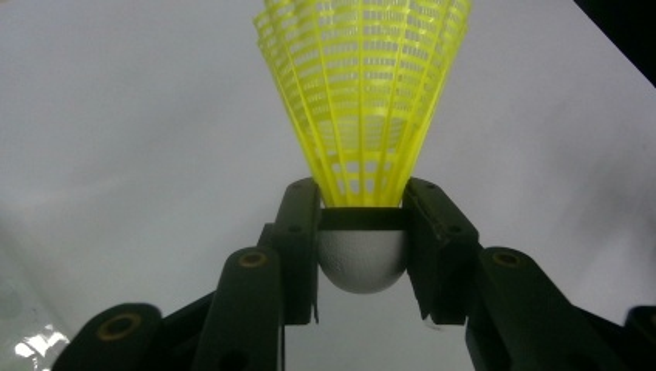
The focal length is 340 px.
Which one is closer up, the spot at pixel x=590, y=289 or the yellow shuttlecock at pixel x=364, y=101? the yellow shuttlecock at pixel x=364, y=101
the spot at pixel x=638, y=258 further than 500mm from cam no
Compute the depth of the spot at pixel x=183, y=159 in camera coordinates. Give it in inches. 8.6in
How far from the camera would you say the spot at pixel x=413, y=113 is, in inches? 2.9in
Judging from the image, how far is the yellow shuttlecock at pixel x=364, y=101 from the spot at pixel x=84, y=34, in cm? 24.2cm
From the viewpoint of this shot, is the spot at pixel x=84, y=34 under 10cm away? no
